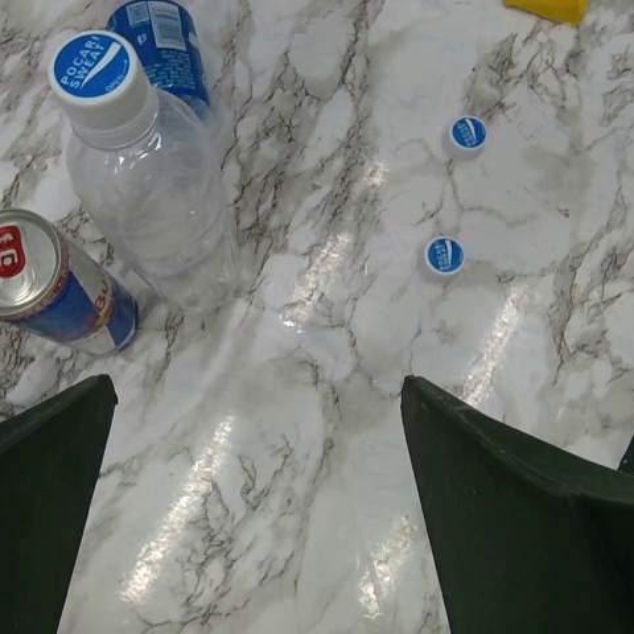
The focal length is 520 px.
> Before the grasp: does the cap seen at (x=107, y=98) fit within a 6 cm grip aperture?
Yes.
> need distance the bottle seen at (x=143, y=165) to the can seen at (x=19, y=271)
8.6 cm.
